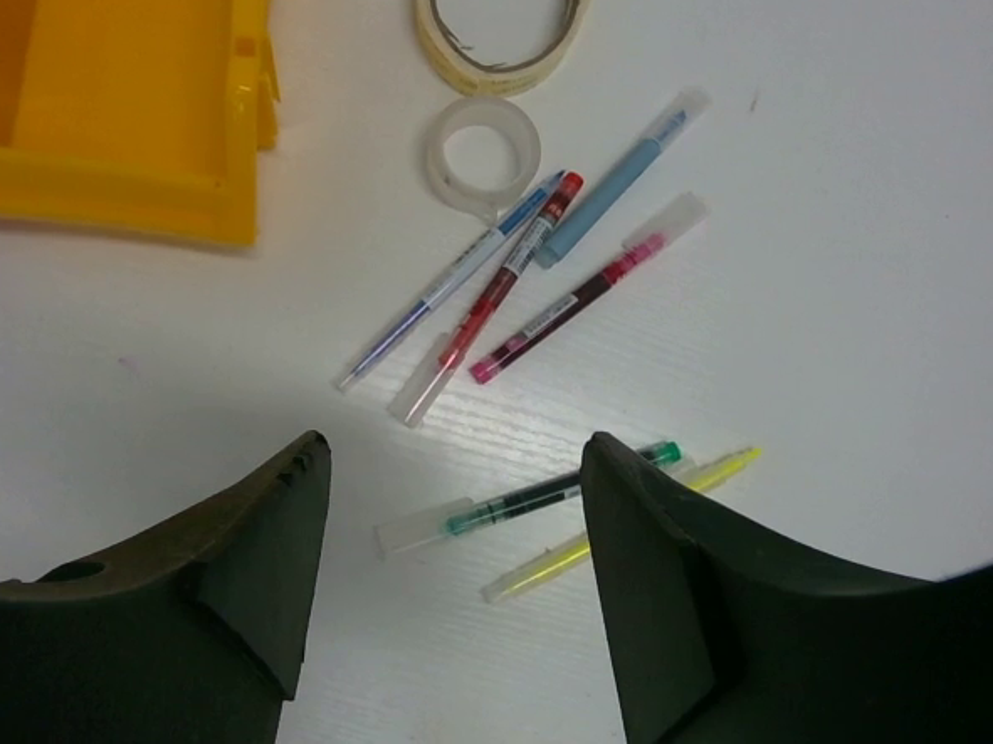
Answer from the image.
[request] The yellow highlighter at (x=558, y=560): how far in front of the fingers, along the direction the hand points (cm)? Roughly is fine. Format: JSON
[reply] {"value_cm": 4}
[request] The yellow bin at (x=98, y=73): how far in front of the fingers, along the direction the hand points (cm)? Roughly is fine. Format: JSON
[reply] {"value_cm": 20}
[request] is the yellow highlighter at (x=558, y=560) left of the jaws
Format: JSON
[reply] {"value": false}
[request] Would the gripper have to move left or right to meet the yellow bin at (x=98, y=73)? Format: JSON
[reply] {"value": "left"}
